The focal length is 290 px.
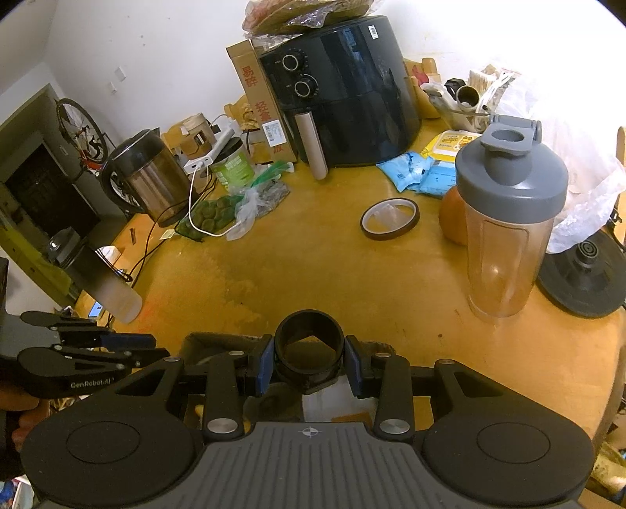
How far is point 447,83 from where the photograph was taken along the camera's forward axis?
46.8cm

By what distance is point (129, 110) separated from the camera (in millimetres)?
1400

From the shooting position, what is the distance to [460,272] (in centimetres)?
32.9

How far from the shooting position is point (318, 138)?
48.8cm

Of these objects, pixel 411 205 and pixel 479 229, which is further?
pixel 411 205

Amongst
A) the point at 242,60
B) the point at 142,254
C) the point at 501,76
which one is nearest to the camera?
the point at 501,76

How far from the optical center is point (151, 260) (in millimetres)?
664

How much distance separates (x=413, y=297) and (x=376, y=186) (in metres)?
0.251

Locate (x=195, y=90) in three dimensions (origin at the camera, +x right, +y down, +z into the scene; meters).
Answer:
(-0.535, -0.850, 1.111)

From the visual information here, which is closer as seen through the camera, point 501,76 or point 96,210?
point 501,76

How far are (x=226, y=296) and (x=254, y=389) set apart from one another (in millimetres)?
385

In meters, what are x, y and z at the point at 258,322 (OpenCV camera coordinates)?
(-0.071, 0.070, 0.401)

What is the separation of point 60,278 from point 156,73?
2.084 metres

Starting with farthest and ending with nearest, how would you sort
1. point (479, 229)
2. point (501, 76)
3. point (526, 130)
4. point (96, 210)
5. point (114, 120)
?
point (96, 210), point (114, 120), point (501, 76), point (479, 229), point (526, 130)

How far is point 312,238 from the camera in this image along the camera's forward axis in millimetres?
475

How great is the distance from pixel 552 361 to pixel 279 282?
1.235ft

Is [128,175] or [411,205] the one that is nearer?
[411,205]

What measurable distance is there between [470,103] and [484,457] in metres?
0.436

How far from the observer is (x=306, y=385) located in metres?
0.136

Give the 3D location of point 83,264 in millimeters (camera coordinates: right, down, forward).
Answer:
(-419, -13, 426)

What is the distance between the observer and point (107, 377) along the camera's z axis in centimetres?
16.2

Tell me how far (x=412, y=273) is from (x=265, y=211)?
1.109ft

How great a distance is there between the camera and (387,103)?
46.4cm
